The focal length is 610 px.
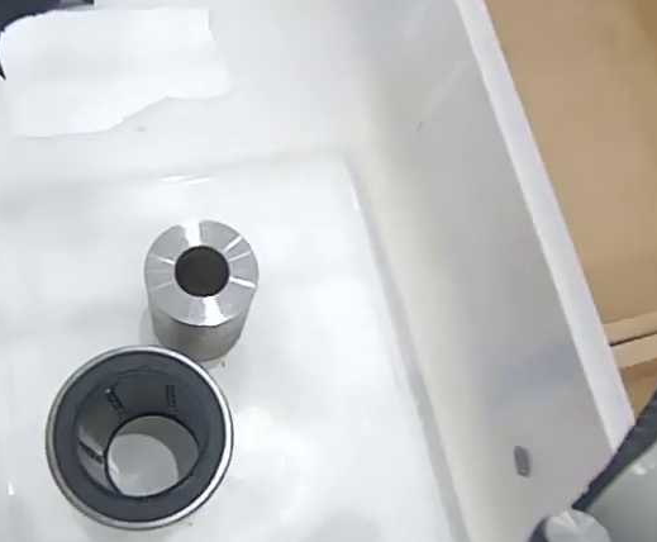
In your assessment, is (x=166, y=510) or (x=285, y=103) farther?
(x=285, y=103)

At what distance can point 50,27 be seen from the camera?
0.18 metres

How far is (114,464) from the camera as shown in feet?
0.71

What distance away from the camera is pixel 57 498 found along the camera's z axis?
20.7 centimetres

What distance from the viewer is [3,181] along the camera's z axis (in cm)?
24.0

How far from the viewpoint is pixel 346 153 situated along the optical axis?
28.4 centimetres

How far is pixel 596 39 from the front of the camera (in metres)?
0.35

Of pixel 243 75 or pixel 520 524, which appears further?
pixel 243 75

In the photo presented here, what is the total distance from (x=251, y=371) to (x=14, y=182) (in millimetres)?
123

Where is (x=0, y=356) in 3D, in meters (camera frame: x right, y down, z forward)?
(-0.129, 0.032, 0.222)

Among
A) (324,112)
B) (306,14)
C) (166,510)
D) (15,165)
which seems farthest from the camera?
(324,112)

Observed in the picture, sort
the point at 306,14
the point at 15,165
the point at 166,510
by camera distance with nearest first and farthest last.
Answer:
the point at 166,510, the point at 306,14, the point at 15,165

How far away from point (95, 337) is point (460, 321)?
0.463ft

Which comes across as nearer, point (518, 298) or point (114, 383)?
point (114, 383)

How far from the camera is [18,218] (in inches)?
9.60

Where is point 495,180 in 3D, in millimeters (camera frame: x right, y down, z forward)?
(49, -27, 193)

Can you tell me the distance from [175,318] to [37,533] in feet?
0.32

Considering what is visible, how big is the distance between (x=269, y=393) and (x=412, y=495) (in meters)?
0.07

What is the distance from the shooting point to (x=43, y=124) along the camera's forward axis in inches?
8.53

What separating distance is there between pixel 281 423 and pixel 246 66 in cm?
13.3

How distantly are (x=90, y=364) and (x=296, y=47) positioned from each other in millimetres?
132

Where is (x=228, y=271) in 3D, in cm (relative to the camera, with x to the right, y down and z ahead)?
(-3.5, 0.0, 20.3)

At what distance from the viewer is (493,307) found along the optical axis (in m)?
0.20
